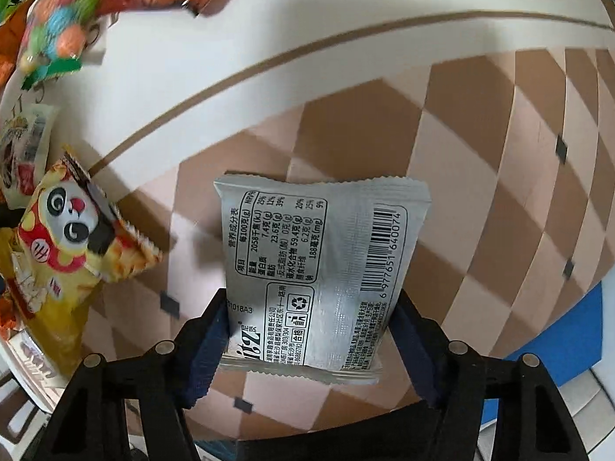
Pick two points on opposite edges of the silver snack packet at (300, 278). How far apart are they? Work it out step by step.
True size ≈ 6.5 cm
Endpoints: (225, 276), (403, 281)
Apparent size = sqrt((403 - 225)^2 + (281 - 276)^2) = 178 px
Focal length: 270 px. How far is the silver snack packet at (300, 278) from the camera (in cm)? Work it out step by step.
Distance = focal length * true size / apparent size = 270 * 6.5 / 178 = 9.9 cm
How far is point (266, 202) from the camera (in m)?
0.089
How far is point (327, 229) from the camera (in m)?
0.089
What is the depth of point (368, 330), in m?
0.101
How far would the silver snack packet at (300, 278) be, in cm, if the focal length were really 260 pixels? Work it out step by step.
Distance = focal length * true size / apparent size = 260 * 6.5 / 178 = 9.5 cm
